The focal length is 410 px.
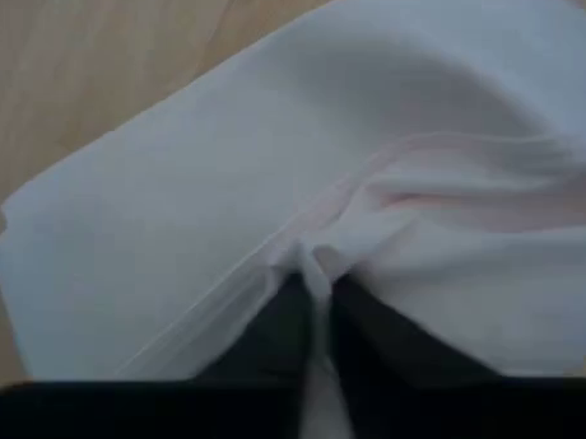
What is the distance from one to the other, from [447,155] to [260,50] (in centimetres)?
6.3

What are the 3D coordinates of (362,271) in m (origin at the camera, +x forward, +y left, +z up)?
(0.113, -0.019, -0.014)

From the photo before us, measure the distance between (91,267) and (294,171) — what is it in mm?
63

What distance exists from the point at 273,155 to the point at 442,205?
52 millimetres

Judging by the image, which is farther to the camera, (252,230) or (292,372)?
(252,230)

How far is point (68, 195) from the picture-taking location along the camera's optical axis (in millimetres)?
110

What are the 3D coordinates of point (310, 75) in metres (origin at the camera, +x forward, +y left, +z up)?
(0.120, -0.005, 0.042)

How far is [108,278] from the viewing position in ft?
0.37

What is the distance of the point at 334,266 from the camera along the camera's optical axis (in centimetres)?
11.1

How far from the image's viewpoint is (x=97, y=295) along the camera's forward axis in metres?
0.11

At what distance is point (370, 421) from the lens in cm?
7.5

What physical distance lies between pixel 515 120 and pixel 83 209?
124 millimetres

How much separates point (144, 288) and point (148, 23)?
2.88 inches

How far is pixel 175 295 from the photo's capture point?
11.4 cm

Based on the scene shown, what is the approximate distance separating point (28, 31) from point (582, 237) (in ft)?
0.55

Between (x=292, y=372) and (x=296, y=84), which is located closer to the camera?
(x=292, y=372)

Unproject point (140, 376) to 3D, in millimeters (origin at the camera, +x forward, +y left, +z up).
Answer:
(110, 41, -43)

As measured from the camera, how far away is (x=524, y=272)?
4.86 inches

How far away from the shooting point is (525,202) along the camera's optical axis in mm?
125

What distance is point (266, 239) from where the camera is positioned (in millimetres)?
112
